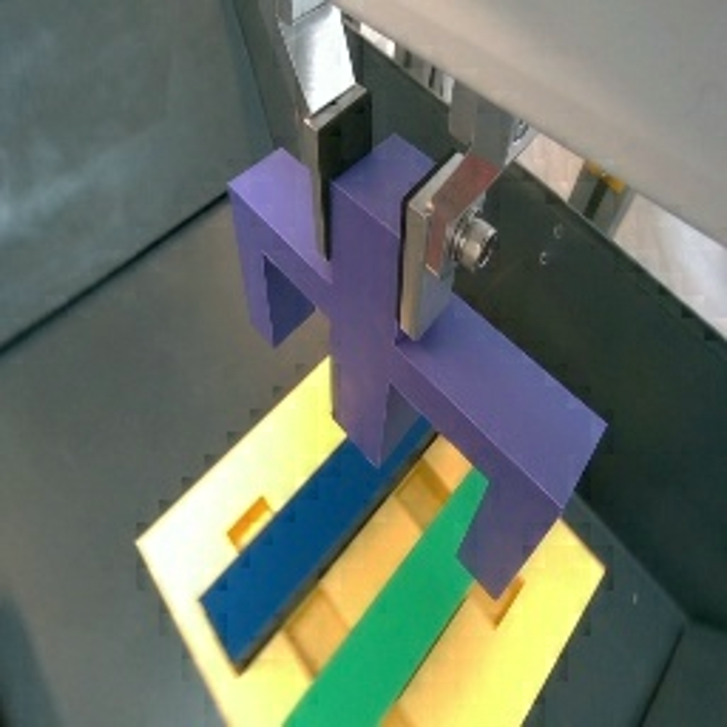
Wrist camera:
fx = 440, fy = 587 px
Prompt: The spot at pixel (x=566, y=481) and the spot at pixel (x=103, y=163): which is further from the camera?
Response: spot at pixel (x=103, y=163)

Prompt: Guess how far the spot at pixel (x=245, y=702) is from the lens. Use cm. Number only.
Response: 26.5

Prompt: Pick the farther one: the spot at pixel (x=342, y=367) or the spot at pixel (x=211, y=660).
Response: spot at pixel (x=211, y=660)

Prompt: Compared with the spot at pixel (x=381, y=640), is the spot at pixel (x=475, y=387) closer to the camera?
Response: Yes.

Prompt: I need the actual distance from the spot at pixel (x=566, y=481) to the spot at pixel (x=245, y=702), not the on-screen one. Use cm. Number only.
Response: 22.7

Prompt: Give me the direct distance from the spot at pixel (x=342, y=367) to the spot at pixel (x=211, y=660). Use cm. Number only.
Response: 18.5

